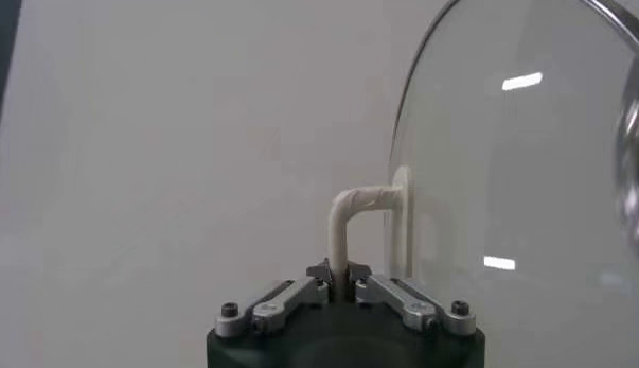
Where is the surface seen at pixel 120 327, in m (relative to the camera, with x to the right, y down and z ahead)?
(-0.348, 0.250, 0.596)

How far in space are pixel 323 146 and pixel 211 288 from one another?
0.30m

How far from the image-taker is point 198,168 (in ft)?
2.05

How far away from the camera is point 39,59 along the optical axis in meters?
0.71

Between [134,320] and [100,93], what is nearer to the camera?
[134,320]

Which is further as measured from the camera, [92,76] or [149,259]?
[92,76]

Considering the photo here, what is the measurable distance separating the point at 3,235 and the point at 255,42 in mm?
610

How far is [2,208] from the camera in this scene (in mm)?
667

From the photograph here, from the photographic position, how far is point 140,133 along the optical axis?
2.133 feet

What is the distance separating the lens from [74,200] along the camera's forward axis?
647mm

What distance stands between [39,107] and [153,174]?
295mm

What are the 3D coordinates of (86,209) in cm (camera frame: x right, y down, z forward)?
(-43.5, 4.8, 64.1)

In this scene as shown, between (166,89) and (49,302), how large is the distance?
447 millimetres

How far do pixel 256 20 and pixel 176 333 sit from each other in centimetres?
57.9

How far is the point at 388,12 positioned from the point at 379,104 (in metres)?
0.17

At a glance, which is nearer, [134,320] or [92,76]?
[134,320]

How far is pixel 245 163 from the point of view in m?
0.62

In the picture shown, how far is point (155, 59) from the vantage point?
66.9 centimetres

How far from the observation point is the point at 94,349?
23.48 inches

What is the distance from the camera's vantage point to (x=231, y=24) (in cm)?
65.8

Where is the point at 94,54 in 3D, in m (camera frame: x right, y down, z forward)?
(-0.447, -0.257, 0.690)
